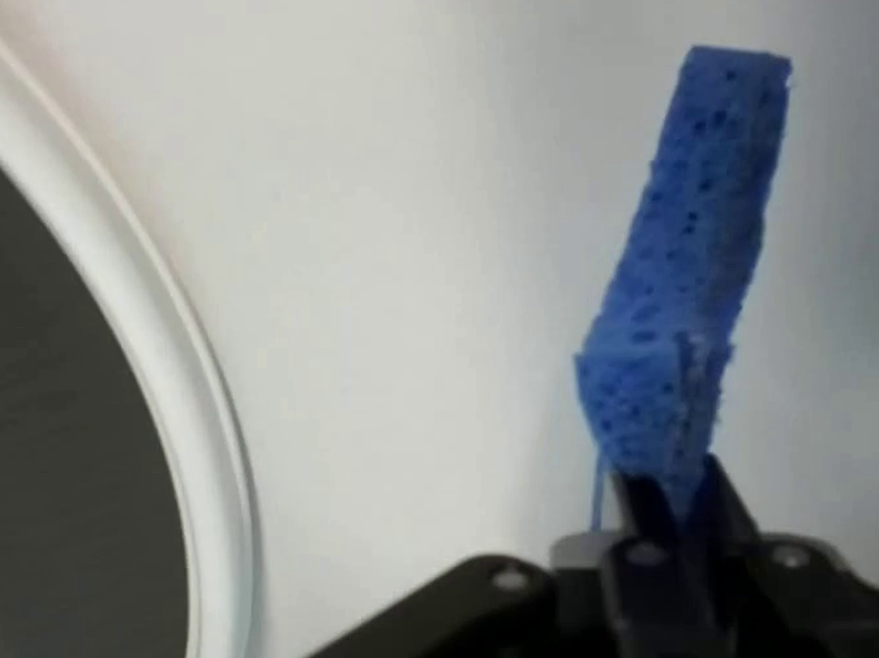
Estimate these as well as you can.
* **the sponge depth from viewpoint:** 15.4 centimetres
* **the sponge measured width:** 2.2 centimetres
